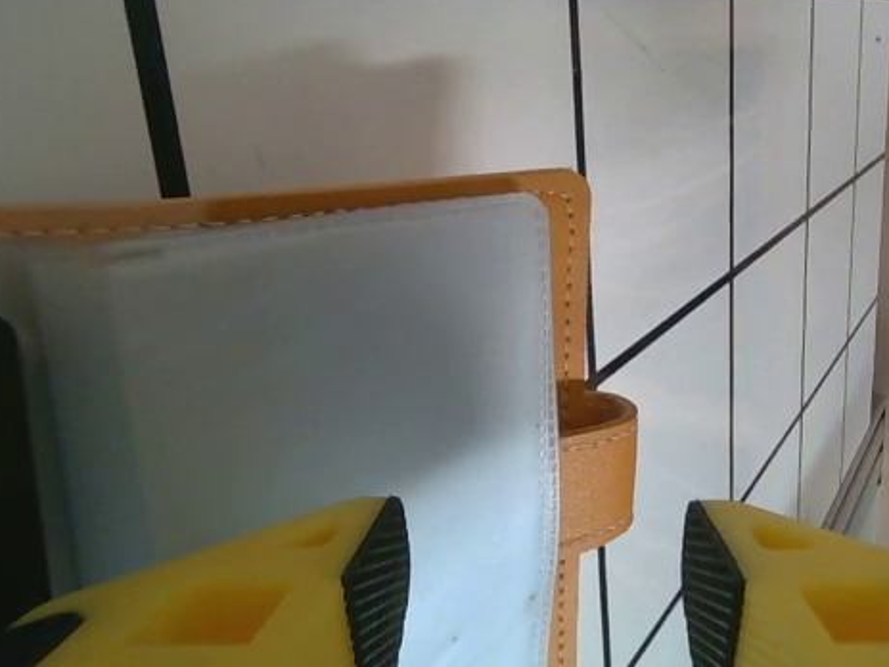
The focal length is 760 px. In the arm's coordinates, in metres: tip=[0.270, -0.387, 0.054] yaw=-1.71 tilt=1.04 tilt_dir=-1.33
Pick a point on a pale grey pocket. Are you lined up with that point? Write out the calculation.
Pale grey pocket: at (311, 370)
Spot straight below the gripper: (455, 505)
Error right in the image ≈ -0.017 m
Error up in the image ≈ 0.022 m
Image right, in the arm's axes = (cos(yaw), sin(yaw)) = (cos(-1.71), sin(-1.71)) = (-0.139, -0.990)
Image up, in the arm's axes = (-sin(yaw), cos(yaw)) = (0.990, -0.139)
Move = error right × image right + error up × image up = -0.017 × (-0.139, -0.990) + 0.022 × (0.990, -0.139) = (0.024, 0.014) m
Target = tip + move = (0.270, -0.387) + (0.024, 0.014) = (0.294, -0.373) m
Length of the move = √(0.024² + 0.014²) = 0.028 m
Lined up (within 0.02 m)? 0.028 ≥ 0.02, so no
